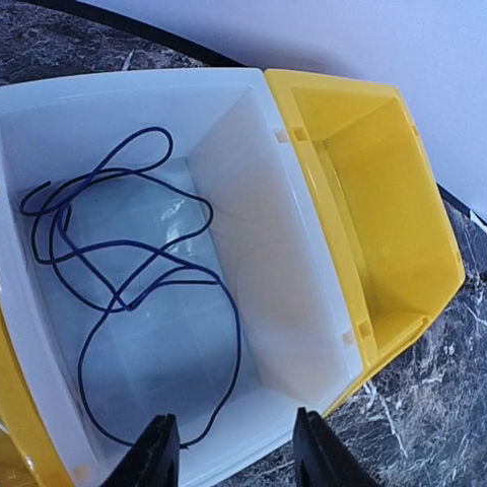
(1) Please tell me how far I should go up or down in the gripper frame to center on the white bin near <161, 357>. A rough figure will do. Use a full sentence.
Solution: The up/down move of the end effector in its own frame that lines it up with the white bin near <161, 357> is 4 cm down.
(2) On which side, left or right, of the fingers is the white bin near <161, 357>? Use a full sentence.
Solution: In the photo, the white bin near <161, 357> is found to the left of the gripper.
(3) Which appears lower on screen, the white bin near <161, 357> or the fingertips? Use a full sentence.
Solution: In the picture, the fingertips appear lower than the white bin near <161, 357>.
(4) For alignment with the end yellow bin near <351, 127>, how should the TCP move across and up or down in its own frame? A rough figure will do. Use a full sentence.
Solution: Aligning the claw with the end yellow bin near <351, 127> in the gripper's frame takes 9 cm right and 7 cm up.
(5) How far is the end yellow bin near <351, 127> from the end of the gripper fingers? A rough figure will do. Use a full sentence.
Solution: From the end effector fingertips to the end yellow bin near <351, 127> it is 22 cm.
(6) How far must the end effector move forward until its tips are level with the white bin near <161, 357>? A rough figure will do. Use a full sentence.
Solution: For the fingertips to be even with the white bin near <161, 357>, the arm must advance 7 cm.
